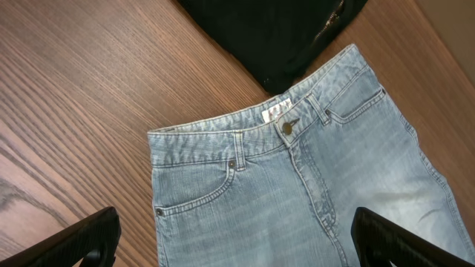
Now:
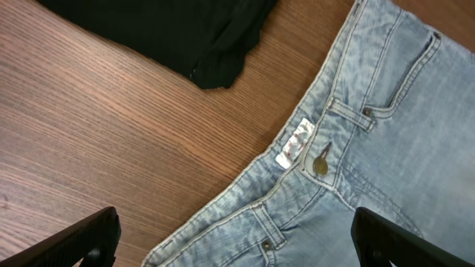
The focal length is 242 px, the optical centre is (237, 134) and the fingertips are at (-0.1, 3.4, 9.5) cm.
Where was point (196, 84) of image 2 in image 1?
[264, 87]
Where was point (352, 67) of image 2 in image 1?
[328, 82]
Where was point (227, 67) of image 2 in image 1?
[285, 82]
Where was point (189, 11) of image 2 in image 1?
[277, 46]
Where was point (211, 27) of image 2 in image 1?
[285, 58]
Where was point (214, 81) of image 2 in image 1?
[275, 88]
